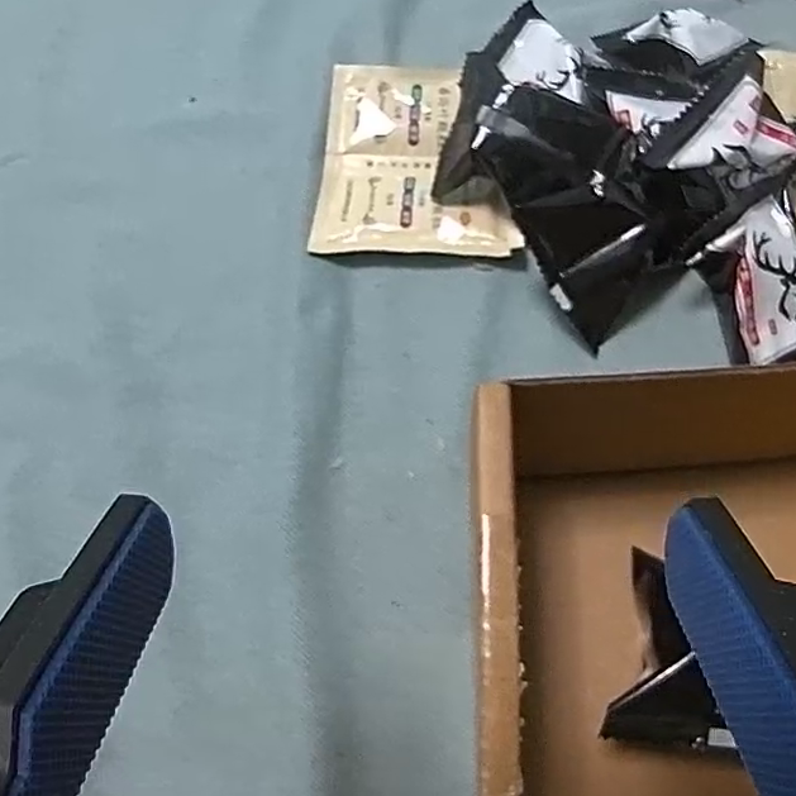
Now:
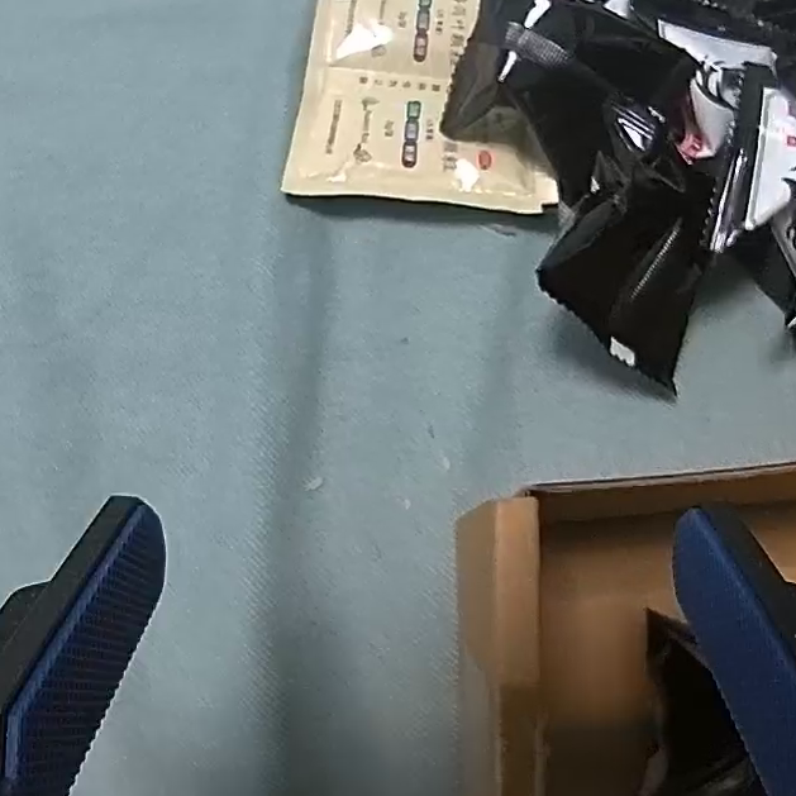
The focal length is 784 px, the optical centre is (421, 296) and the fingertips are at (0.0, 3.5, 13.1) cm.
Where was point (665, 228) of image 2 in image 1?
[608, 239]
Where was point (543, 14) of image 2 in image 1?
[508, 98]
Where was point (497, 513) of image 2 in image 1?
[479, 404]
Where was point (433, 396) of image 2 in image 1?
[431, 395]
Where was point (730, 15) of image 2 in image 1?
[667, 81]
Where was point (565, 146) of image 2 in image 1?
[526, 201]
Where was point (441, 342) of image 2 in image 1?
[436, 355]
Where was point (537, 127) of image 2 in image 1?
[505, 188]
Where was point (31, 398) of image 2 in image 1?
[113, 417]
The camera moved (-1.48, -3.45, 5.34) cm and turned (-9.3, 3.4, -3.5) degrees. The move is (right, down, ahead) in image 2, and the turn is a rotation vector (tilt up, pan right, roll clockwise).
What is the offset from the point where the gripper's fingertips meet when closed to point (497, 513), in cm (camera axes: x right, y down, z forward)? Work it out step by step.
Match in image 1: (479, 404)
Lens distortion: small
Without the rotation = (479, 404) rotated by (9.3, -3.4, 3.5) degrees = (429, 278)
Shift in y = 278 − 513 = -235 px
Pixels from centre = 278 − 296 = -18 px
Depth = (focal length × move down − pixels from centre × move ahead) / shift = (784 × (-3.45) − (-18) × 5.34) / (-235) = (-2704.8 − (-96.12)) / (-235) = -2608.68 / (-235) = 11.1 cm
Right of the camera = (x − centre x) × depth / focal length = (497 − 421) × 11.1 / 784 = 1.1 cm
Down from the camera = (y − centre y) × depth / focal length = (513 − 296) × 11.1 / 784 = 3.1 cm
Offset = (right, down, depth) − fingertips = (1.1, 3.1, 11.1) − (0.0, 3.5, 13.1) = (1.1, -0.4, -2.0) cm
Is that point where the fingertips would close? yes
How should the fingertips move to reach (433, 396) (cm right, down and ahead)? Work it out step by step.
Match in image 1: (431, 395)
Lens distortion: small
Without the rotation = (431, 395) rotated by (9.3, -3.4, 3.5) degrees = (382, 266)
Shift in y = 266 − 396 = -130 px
Pixels from centre = 266 − 296 = -30 px
Depth = (focal length × move down − pixels from centre × move ahead) / shift = (784 × (-3.45) − (-30) × 5.34) / (-130) = (-2704.8 − (-160.2)) / (-130) = -2544.6 / (-130) = 19.6 cm
Right of the camera = (x − centre x) × depth / focal length = (433 − 421) × 19.6 / 784 = 0.3 cm
Down from the camera = (y − centre y) × depth / focal length = (396 − 296) × 19.6 / 784 = 2.5 cm
Offset = (right, down, depth) − fingertips = (0.3, 2.5, 19.6) − (0.0, 3.5, 13.1) = (0.3, -1.0, 6.5) cm
Is that point where the fingertips would close? no
